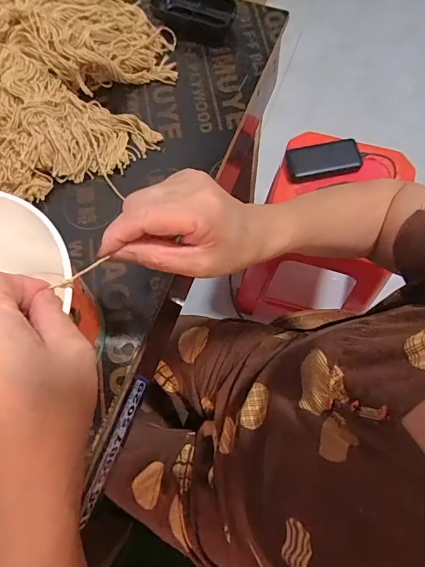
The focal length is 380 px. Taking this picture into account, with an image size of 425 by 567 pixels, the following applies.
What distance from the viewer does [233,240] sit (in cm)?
25.9

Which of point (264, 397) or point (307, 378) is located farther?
point (264, 397)

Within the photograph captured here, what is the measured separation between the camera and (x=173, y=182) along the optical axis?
252 mm

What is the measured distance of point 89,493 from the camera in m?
0.370

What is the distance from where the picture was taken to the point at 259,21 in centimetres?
49.6

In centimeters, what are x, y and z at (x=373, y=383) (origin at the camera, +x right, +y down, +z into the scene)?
(12.4, 7.7, 28.7)

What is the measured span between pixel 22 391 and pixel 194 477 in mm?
420

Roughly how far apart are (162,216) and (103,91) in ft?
1.061

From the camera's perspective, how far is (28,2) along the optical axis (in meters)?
0.460

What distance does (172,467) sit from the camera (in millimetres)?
535

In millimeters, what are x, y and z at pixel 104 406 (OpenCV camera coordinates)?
(-101, 114, 352)

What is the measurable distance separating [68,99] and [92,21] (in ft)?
0.345

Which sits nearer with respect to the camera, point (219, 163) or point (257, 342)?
point (219, 163)

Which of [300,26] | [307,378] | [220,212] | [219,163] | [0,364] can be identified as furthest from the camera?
[300,26]

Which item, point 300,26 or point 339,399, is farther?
point 300,26

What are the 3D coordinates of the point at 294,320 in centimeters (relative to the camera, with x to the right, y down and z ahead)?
(15.1, 6.9, 69.1)

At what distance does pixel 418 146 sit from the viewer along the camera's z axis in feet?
5.324

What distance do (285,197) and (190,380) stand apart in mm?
450

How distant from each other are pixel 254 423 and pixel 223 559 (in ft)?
0.635

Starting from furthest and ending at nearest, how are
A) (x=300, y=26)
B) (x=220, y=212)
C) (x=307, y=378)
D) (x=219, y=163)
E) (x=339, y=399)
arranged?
(x=300, y=26) → (x=219, y=163) → (x=307, y=378) → (x=339, y=399) → (x=220, y=212)

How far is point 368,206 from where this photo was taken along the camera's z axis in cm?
37.0

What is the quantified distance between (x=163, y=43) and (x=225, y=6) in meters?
0.097

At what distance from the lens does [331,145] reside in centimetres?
81.4
